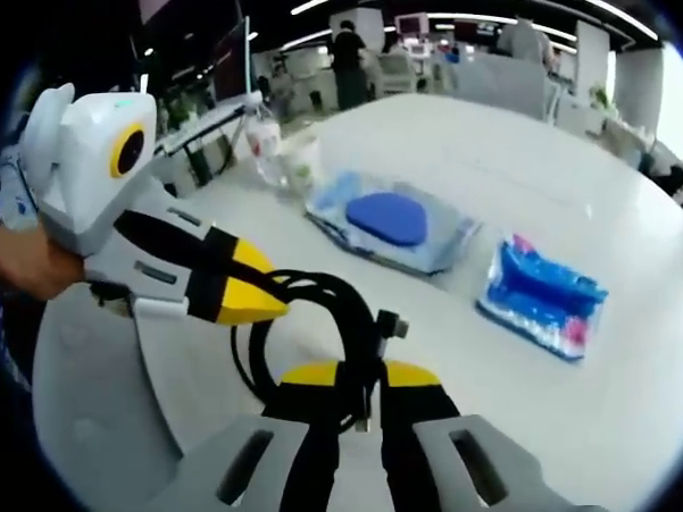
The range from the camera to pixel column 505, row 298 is 7.2 inches.
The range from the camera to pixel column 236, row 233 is 13.6 inches.
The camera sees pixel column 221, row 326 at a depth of 9.2 inches.
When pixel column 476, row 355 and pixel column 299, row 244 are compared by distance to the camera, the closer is pixel column 476, row 355.
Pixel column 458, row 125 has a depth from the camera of 20.2 inches.
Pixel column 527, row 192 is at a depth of 11.4 inches.
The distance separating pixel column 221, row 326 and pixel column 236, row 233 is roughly 6.2 inches.
